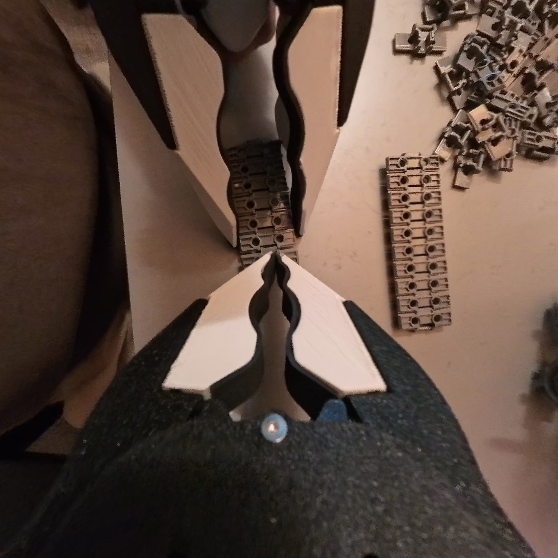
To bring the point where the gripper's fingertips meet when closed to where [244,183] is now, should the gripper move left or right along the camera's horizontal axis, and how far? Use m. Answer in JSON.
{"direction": "left", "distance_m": 0.023}

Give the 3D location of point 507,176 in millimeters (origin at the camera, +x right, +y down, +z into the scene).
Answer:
(170, -76, 173)

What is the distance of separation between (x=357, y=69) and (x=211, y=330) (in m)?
0.126

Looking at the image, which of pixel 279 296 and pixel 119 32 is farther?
pixel 279 296

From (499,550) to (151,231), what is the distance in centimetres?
18.6

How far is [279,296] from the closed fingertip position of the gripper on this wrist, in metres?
0.029

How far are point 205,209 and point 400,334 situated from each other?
163mm

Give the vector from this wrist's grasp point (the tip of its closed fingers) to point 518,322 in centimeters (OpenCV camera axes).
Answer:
(17.7, 4.7, 2.1)

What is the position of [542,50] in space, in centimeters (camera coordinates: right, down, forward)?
(18.4, -15.9, 16.3)

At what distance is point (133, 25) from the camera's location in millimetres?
77

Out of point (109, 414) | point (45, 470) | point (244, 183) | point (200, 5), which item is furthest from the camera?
point (45, 470)

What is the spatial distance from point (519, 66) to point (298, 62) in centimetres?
18.2

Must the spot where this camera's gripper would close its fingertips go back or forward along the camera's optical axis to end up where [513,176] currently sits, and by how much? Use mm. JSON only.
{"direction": "forward", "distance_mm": 21}

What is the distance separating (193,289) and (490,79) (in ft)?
0.818

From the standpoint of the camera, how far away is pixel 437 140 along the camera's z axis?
0.171m

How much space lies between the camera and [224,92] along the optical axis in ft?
0.311

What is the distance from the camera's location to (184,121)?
9.7 centimetres

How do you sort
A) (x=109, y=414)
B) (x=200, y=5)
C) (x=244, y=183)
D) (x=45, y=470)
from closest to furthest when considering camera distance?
(x=109, y=414)
(x=200, y=5)
(x=244, y=183)
(x=45, y=470)

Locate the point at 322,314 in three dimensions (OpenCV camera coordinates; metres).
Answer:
(0.016, 0.013, 0.089)

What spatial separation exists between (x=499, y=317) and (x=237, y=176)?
8.42 inches

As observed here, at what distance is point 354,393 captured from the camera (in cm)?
6.3

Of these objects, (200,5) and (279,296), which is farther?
(279,296)

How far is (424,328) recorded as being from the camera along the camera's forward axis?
16.5cm

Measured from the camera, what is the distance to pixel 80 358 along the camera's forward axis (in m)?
0.222

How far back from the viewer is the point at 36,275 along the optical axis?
13.4 cm

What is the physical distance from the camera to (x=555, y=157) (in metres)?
0.176

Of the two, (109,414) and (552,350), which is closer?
(109,414)
